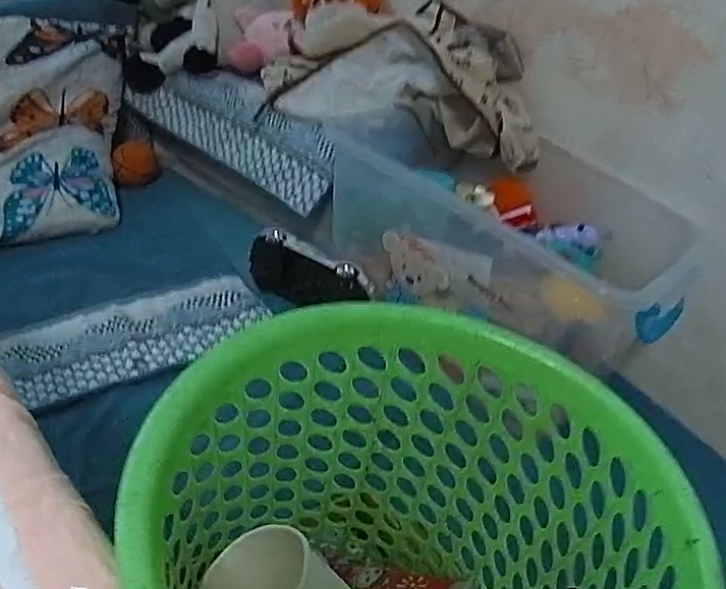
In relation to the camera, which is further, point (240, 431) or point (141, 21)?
point (141, 21)

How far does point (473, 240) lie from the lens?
0.659m

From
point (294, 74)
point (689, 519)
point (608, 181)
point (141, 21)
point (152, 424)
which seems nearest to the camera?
point (152, 424)

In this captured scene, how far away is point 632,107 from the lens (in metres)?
0.769

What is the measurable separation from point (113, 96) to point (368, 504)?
3.206 feet

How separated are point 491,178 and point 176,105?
582mm

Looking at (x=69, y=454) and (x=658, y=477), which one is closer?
(x=658, y=477)

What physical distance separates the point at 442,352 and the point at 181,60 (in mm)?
933

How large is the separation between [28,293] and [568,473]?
761mm

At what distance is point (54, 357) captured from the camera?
0.706 m

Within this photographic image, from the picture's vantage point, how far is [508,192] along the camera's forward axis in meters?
0.872

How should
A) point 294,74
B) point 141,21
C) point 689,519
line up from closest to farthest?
point 689,519
point 294,74
point 141,21

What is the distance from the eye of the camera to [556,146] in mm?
856

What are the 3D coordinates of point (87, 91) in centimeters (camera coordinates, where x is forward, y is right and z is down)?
(103.2, -48.7, -39.5)

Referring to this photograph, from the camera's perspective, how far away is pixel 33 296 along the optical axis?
0.802 m

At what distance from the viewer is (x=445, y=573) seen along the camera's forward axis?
0.417m

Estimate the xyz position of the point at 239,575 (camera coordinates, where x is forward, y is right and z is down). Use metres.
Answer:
(0.265, -0.057, 0.128)

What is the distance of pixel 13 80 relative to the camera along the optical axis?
0.921m

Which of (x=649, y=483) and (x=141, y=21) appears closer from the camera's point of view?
(x=649, y=483)

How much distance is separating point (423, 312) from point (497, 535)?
161 millimetres

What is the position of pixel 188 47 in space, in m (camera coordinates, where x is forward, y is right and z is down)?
(1.054, -0.301, -0.463)

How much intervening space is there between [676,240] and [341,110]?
0.499m

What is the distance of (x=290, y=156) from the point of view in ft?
3.038
